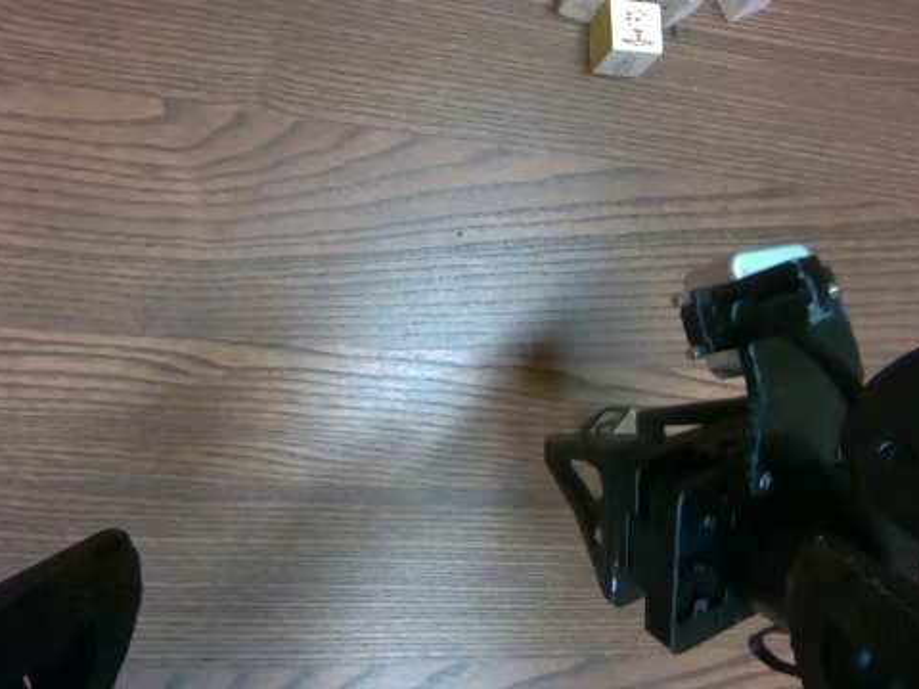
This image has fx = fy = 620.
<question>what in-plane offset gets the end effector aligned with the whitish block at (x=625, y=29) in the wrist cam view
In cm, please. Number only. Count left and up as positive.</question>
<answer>(-9.5, 7.9)</answer>
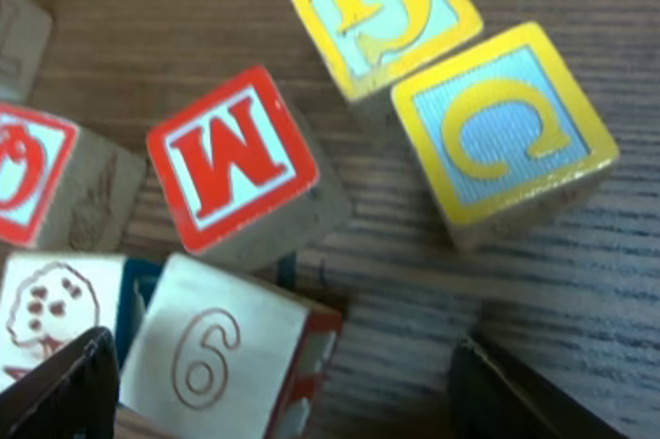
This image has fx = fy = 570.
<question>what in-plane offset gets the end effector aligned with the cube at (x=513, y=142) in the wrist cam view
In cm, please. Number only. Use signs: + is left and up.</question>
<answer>(-4.1, 3.2)</answer>
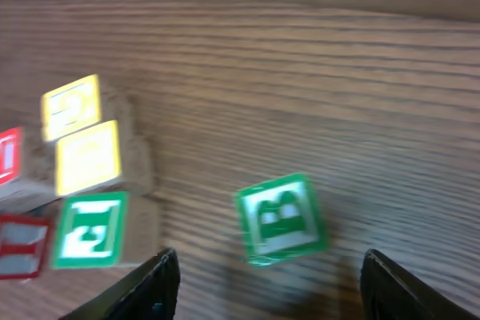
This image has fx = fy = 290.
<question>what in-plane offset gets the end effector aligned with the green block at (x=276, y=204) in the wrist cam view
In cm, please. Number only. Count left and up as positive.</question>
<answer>(-0.3, 1.0)</answer>
